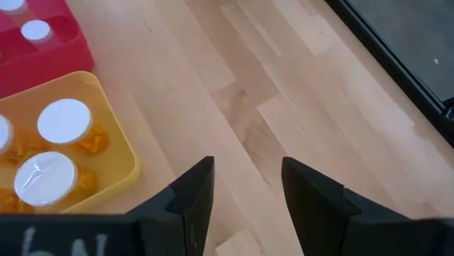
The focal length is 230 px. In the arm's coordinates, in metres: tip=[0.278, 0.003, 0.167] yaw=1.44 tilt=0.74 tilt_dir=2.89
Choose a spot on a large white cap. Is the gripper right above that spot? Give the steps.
Large white cap: at (7, 131)
Going straight down, the gripper lands at: (217, 196)
Gap right in the picture ≈ -0.193 m
Gap up in the picture ≈ 0.045 m
Picture right, in the arm's axes = (cos(yaw), sin(yaw)) = (cos(1.44), sin(1.44)) = (0.130, 0.991)
Picture up, in the arm's axes = (-sin(yaw), cos(yaw)) = (-0.991, 0.130)
Move = gap right × picture right + gap up × picture up = -0.193 × (0.130, 0.991) + 0.045 × (-0.991, 0.130) = (-0.070, -0.185) m
New position = tip + move = (0.278, 0.003) + (-0.070, -0.185) = (0.208, -0.182) m
Length of the move = √((-0.070)² + (-0.185)²) = 0.198 m
Lined up (within 0.02 m)? 0.198 ≥ 0.02, so no
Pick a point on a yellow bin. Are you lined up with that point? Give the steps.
Yellow bin: at (115, 166)
Going straight down, the gripper lands at: (217, 196)
Gap right in the picture ≈ -0.122 m
Gap up in the picture ≈ 0.031 m
Picture right, in the arm's axes = (cos(yaw), sin(yaw)) = (cos(1.44), sin(1.44)) = (0.130, 0.991)
Picture up, in the arm's axes = (-sin(yaw), cos(yaw)) = (-0.991, 0.130)
Move = gap right × picture right + gap up × picture up = -0.122 × (0.130, 0.991) + 0.031 × (-0.991, 0.130) = (-0.047, -0.117) m
New position = tip + move = (0.278, 0.003) + (-0.047, -0.117) = (0.231, -0.114) m
Length of the move = √((-0.047)² + (-0.117)²) = 0.126 m
Lined up (within 0.02 m)? 0.126 ≥ 0.02, so no
